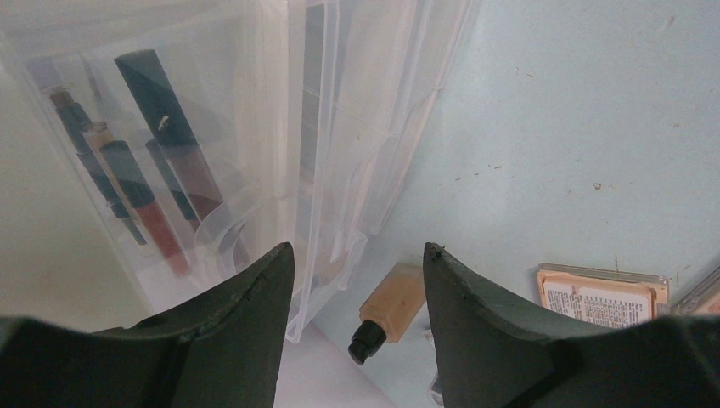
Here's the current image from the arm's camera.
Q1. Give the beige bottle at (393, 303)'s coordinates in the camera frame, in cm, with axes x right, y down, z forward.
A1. (2.7, 8.4, 31.1)

